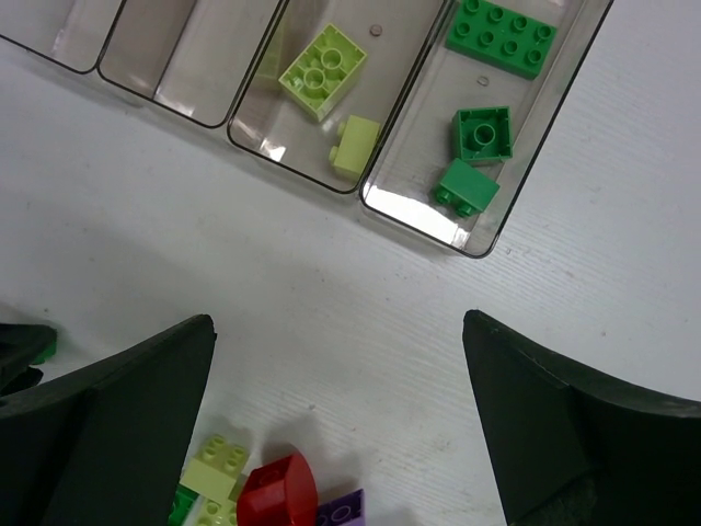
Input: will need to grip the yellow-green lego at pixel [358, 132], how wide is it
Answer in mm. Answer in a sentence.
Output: From the image, the width of the yellow-green lego at pixel [358, 132] is estimated at 19 mm.
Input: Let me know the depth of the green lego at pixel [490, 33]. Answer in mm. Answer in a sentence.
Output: The green lego at pixel [490, 33] is at a depth of 268 mm.
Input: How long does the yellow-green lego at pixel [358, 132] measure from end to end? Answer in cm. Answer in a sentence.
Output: The actual length of the yellow-green lego at pixel [358, 132] is close to 3.5 cm.
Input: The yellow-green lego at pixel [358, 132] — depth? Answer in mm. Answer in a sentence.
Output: In camera coordinates, the yellow-green lego at pixel [358, 132] has a depth of 255 mm.
